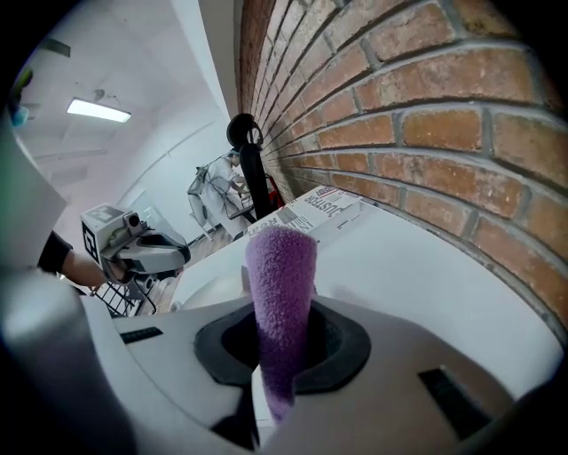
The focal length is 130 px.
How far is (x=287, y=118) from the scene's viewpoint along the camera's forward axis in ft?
1.371

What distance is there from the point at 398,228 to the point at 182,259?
0.336 meters

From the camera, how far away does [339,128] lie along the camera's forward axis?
0.242m

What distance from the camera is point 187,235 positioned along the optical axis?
3015 millimetres

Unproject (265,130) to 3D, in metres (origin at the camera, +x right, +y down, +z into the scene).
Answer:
(-0.127, -0.625, 0.758)

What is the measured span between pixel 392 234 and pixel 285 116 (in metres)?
0.524

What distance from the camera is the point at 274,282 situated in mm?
65

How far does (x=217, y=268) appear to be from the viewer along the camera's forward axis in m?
0.336

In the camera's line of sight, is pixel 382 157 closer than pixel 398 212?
Yes

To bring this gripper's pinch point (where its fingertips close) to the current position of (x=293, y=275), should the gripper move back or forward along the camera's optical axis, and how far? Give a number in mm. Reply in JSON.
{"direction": "back", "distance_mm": 40}

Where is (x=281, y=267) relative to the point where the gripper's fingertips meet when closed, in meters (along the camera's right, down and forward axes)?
(0.005, -0.032, -0.040)

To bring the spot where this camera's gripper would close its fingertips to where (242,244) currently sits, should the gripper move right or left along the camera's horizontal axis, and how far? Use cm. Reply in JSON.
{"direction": "left", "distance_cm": 11.9}

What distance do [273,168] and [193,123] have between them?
2.585 metres

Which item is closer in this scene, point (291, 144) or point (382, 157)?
point (382, 157)

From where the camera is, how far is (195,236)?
3099mm

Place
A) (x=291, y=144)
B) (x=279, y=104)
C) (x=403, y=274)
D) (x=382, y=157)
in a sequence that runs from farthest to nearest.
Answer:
(x=291, y=144)
(x=279, y=104)
(x=382, y=157)
(x=403, y=274)

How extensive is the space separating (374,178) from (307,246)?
257 millimetres

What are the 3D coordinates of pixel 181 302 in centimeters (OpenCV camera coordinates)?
(-27.6, 20.3, 27.5)

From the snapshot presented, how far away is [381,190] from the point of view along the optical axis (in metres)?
0.234

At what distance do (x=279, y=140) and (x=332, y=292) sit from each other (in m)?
0.738

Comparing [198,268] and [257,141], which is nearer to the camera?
[198,268]

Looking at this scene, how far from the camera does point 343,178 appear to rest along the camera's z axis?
13.26 inches

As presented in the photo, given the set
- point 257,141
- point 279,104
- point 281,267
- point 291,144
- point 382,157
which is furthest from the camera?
point 257,141

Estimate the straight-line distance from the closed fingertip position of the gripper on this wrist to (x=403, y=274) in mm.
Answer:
168

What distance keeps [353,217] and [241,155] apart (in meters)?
0.445

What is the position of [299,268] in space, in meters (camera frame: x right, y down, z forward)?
(0.008, 0.023, 0.069)

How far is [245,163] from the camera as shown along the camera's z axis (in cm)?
47.9
